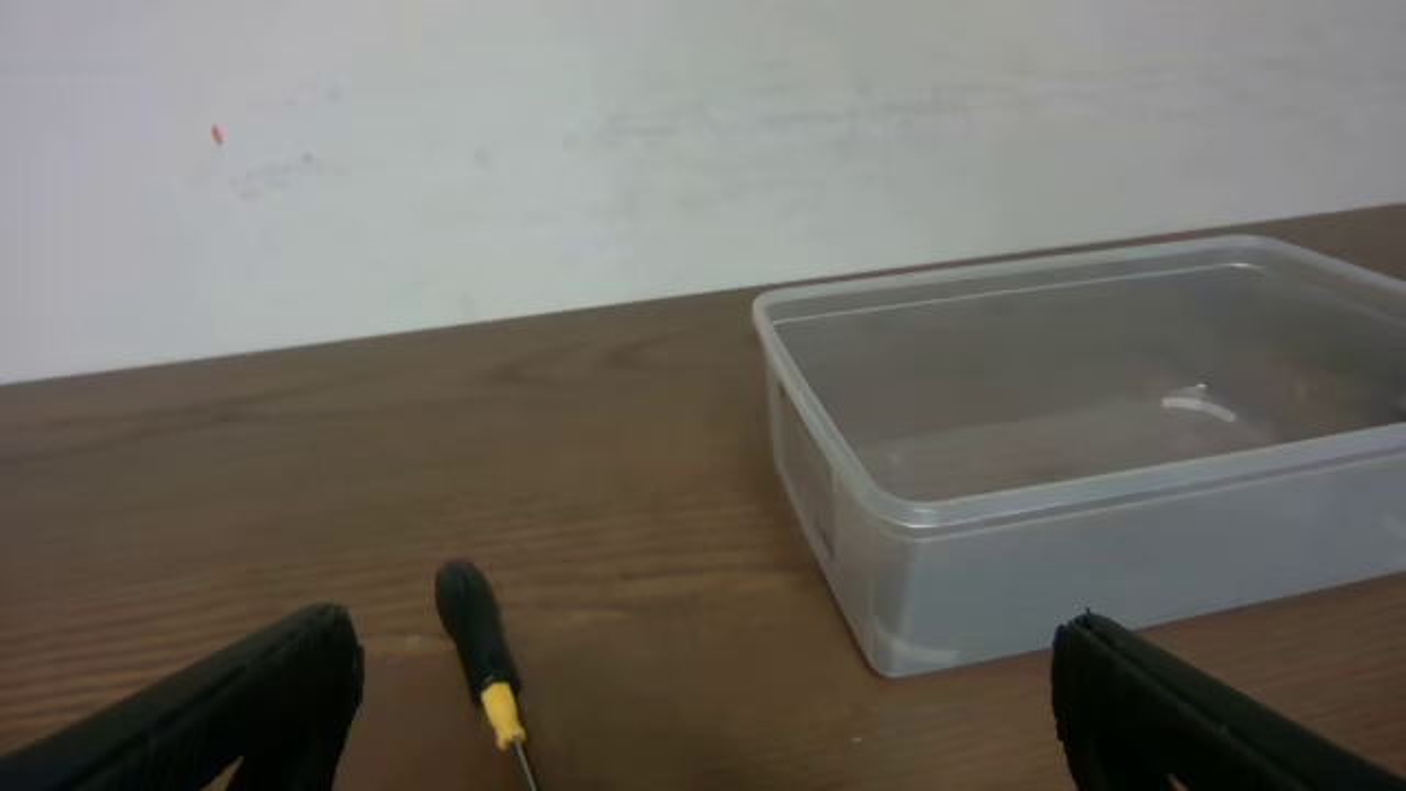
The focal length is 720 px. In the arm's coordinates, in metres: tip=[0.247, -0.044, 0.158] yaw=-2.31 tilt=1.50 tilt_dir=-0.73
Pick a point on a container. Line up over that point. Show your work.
Container: at (1090, 429)
Spot straight below the gripper: below the picture
Gap right in the picture ≈ 0.219 m
Gap up in the picture ≈ 0.289 m
Picture right, in the arm's axes = (cos(yaw), sin(yaw)) = (cos(-2.31), sin(-2.31)) = (-0.674, -0.739)
Picture up, in the arm's axes = (-sin(yaw), cos(yaw)) = (0.739, -0.674)
Move = gap right × picture right + gap up × picture up = 0.219 × (-0.674, -0.739) + 0.289 × (0.739, -0.674) = (0.066, -0.357) m
Goal = tip + move = (0.247, -0.044) + (0.066, -0.357) = (0.313, -0.401) m
Length of the move = √(0.066² + (-0.357)²) = 0.363 m
Lined up to begin with (within 0.02 m)? 0.363 ≥ 0.02, so no
